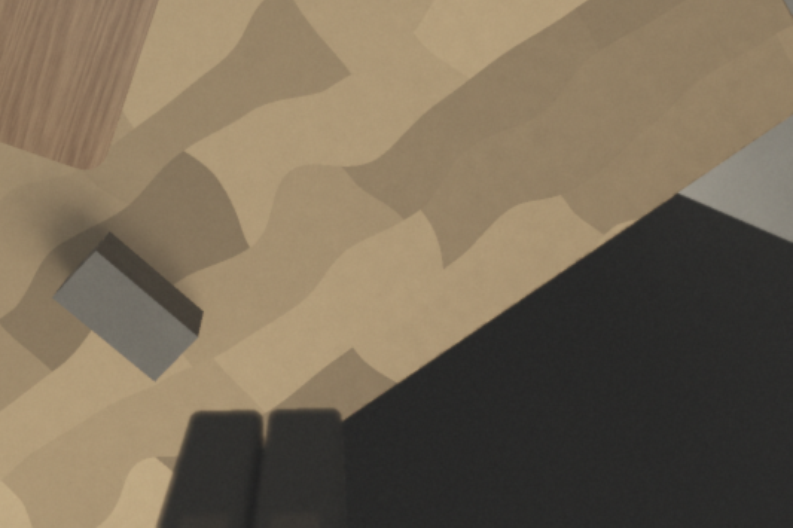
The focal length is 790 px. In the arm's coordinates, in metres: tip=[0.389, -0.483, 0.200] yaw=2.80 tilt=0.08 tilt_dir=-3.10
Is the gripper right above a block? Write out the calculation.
Block: at (131, 307)
Going straight down, the gripper lands at: (267, 153)
Offset right in the picture: about -0.061 m
Offset up in the picture: about -0.060 m
Picture right, in the arm's axes = (cos(yaw), sin(yaw)) = (cos(2.80), sin(2.80)) = (-0.942, 0.335)
Picture up, in the arm's axes = (-sin(yaw), cos(yaw)) = (-0.335, -0.942)
Move = offset right * picture right + offset up * picture up = -0.061 * (-0.942, 0.335) + (-0.060) * (-0.335, -0.942) = (0.078, 0.036) m
New position = tip + move = (0.389, -0.483) + (0.078, 0.036) = (0.467, -0.447) m
Length of the move = sqrt(0.078^2 + 0.036^2) = 0.086 m
Lined up (within 0.02 m)? 0.086 >= 0.02, so no
